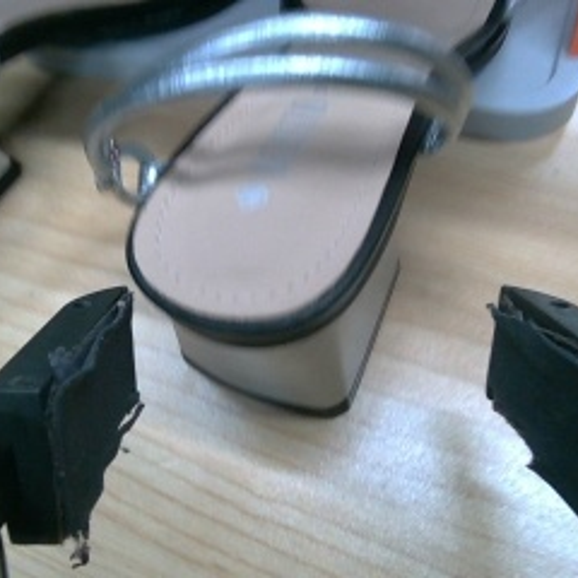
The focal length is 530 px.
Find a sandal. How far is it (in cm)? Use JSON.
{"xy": [261, 258], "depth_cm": 10.2}
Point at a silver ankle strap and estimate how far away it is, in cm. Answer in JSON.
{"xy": [222, 66], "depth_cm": 10.7}
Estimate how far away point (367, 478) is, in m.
0.127
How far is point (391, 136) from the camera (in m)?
0.115
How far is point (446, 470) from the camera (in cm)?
12.5
